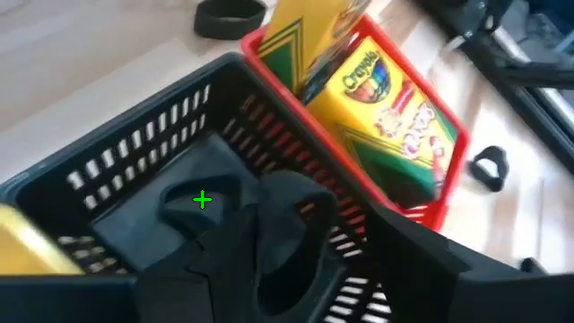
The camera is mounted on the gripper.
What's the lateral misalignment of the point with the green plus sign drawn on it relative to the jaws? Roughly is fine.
6 centimeters left
